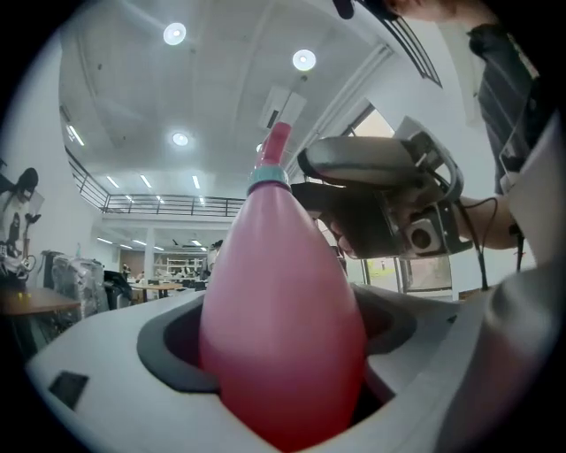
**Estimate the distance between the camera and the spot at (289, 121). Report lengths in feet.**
6.1 ft.

